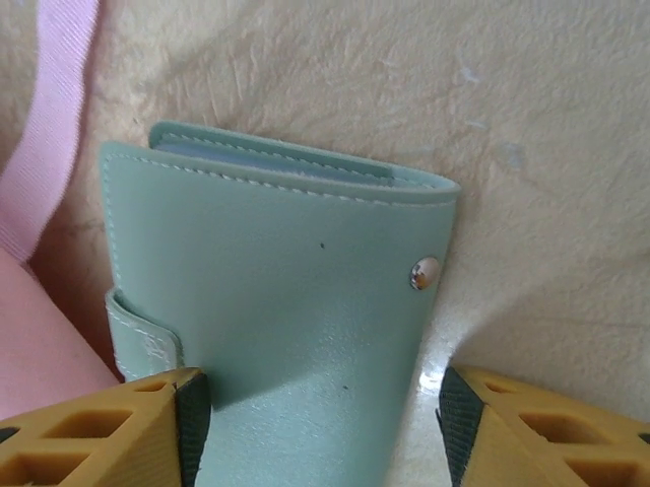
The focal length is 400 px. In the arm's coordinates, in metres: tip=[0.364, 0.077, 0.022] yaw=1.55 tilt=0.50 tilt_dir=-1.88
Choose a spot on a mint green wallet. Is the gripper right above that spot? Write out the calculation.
Mint green wallet: pixel (274, 294)
Spot straight below the gripper: (325, 385)
Offset right in the image: about -0.009 m
Offset up in the image: about 0.025 m
Image right, in the arm's axes = (cos(yaw), sin(yaw)) = (cos(1.55), sin(1.55)) = (0.021, 1.000)
Image up, in the arm's axes = (-sin(yaw), cos(yaw)) = (-1.000, 0.021)
Move = offset right * image right + offset up * image up = -0.009 * (0.021, 1.000) + 0.025 * (-1.000, 0.021) = (-0.025, -0.008) m
Goal = tip + move = (0.364, 0.077) + (-0.025, -0.008) = (0.339, 0.069) m
Length of the move = sqrt((-0.025)^2 + (-0.008)^2) = 0.026 m
Lined up (within 0.02 m)? 0.026 >= 0.02, so no
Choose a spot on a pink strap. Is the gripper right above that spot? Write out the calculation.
Pink strap: pixel (56, 122)
Spot straight below the gripper: (325, 385)
Offset right in the image: about -0.106 m
Offset up in the image: about 0.058 m
Image right, in the arm's axes = (cos(yaw), sin(yaw)) = (cos(1.55), sin(1.55)) = (0.021, 1.000)
Image up, in the arm's axes = (-sin(yaw), cos(yaw)) = (-1.000, 0.021)
Move = offset right * image right + offset up * image up = -0.106 * (0.021, 1.000) + 0.058 * (-1.000, 0.021) = (-0.060, -0.105) m
Goal = tip + move = (0.364, 0.077) + (-0.060, -0.105) = (0.304, -0.028) m
Length of the move = sqrt((-0.060)^2 + (-0.105)^2) = 0.121 m
Lined up (within 0.02 m)? 0.121 >= 0.02, so no
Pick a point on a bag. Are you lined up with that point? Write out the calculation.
Bag: pixel (41, 345)
Spot straight below the gripper: (325, 385)
Offset right in the image: about -0.093 m
Offset up in the image: about -0.008 m, after correcting for the viewing angle (in raw pixels, the point is above the landing spot)
Image right, in the arm's axes = (cos(yaw), sin(yaw)) = (cos(1.55), sin(1.55)) = (0.021, 1.000)
Image up, in the arm's axes = (-sin(yaw), cos(yaw)) = (-1.000, 0.021)
Move = offset right * image right + offset up * image up = -0.093 * (0.021, 1.000) + (-0.008) * (-1.000, 0.021) = (0.006, -0.093) m
Goal = tip + move = (0.364, 0.077) + (0.006, -0.093) = (0.370, -0.016) m
Length of the move = sqrt(0.006^2 + (-0.093)^2) = 0.093 m
Lined up (within 0.02 m)? 0.093 >= 0.02, so no
